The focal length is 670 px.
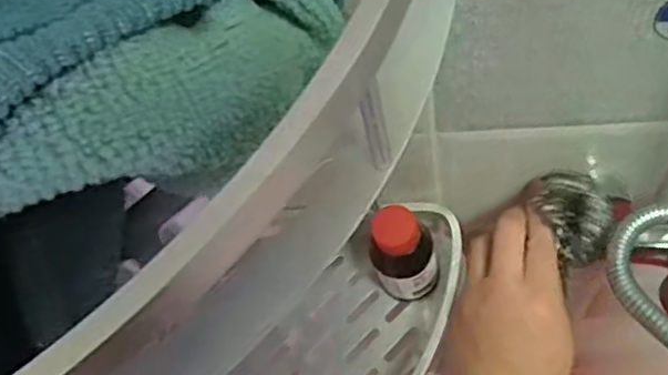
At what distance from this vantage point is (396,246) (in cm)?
41.6

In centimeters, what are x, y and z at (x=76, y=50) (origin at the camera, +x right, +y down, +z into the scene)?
(-5.0, -2.7, 13.7)

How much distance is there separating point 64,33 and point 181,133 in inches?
1.17

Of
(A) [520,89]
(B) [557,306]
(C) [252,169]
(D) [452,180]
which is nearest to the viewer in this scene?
(C) [252,169]

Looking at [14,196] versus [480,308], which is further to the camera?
[480,308]

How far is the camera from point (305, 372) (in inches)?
19.02

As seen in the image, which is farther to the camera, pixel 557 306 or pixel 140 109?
pixel 557 306

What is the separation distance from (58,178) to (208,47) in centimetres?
4.3

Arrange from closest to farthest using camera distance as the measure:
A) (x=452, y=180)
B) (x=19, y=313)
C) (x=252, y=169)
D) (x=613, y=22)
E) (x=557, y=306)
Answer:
(x=252, y=169) → (x=19, y=313) → (x=613, y=22) → (x=557, y=306) → (x=452, y=180)

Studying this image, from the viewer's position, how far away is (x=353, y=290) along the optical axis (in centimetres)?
50.8

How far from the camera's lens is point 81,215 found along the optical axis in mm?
185

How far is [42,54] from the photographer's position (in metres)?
0.13

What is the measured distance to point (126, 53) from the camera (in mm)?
149

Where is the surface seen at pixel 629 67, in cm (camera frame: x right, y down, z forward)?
(14.9, -6.0, 32.0)

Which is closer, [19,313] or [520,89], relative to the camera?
[19,313]

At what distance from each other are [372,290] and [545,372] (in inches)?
6.16

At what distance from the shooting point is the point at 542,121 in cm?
36.7

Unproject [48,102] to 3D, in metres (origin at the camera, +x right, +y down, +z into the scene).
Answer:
(-0.056, -0.017, 0.140)

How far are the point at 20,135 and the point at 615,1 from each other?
0.796 ft

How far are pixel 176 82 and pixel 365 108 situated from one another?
5.8cm

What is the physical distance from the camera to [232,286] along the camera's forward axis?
0.597 ft

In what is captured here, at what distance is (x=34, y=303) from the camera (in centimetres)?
17.2
